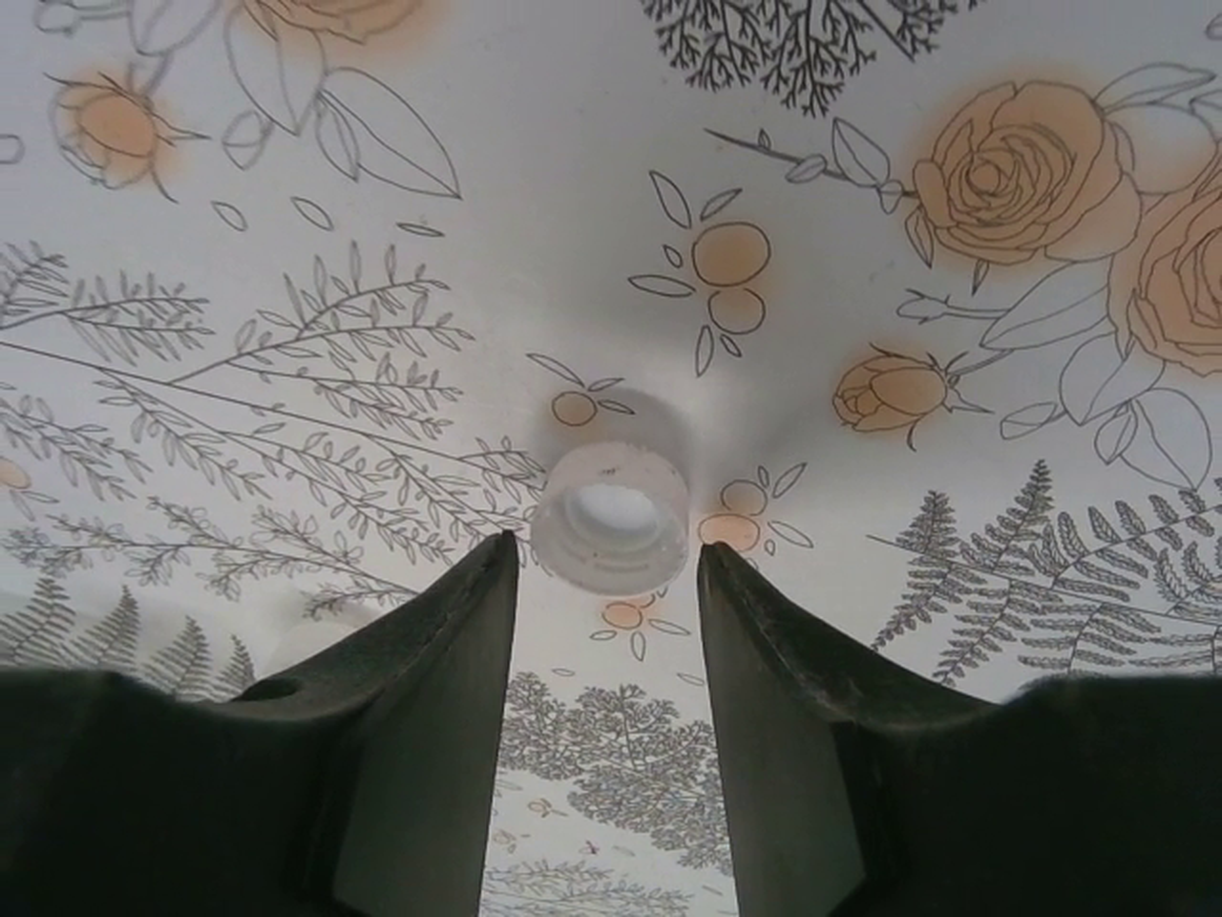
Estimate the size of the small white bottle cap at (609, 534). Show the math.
Real size ≈ 3.0 cm
Edges: (609, 442), (609, 595)
Apparent size = 595 − 442 = 153 px
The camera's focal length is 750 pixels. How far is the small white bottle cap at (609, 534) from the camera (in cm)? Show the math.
Depth = focal length × real size / apparent size = 750 × 3.0 / 153 = 14.7 cm
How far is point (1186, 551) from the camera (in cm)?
14.7
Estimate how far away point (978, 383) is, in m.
0.131
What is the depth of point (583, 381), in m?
0.142
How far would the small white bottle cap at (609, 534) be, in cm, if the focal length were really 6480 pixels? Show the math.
Depth = focal length × real size / apparent size = 6480 × 3.0 / 153 = 127.1 cm
